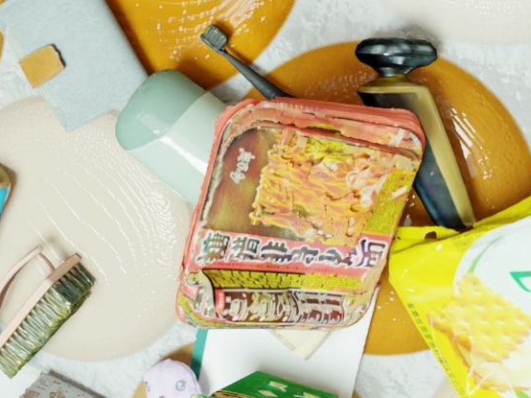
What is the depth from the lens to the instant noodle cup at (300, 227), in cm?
65.8
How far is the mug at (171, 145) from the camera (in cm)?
74.2
